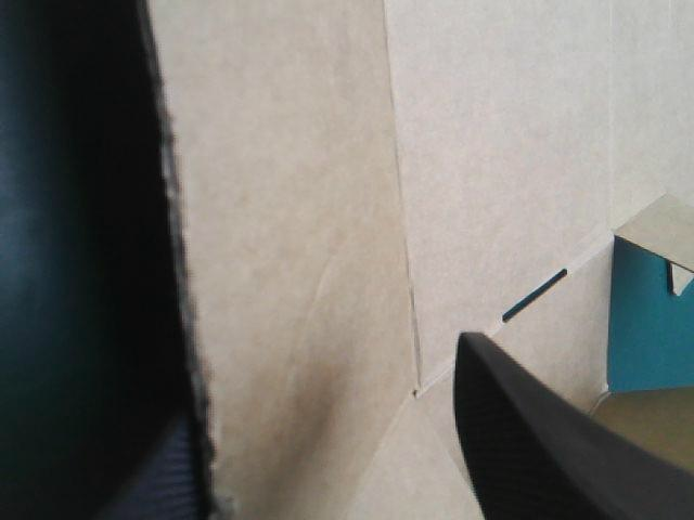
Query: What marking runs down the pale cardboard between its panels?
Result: Straight fold creases
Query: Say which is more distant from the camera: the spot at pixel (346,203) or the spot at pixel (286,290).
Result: spot at pixel (346,203)
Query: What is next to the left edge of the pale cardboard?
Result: A very dark area is next to the left edge of the cardboard.
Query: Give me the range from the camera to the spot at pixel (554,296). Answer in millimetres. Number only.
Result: 260
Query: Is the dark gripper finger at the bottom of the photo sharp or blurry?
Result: Blurry
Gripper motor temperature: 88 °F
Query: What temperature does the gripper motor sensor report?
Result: The gripper motor sensor reports 88 °F.
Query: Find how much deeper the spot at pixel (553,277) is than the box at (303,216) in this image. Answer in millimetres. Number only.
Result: 149
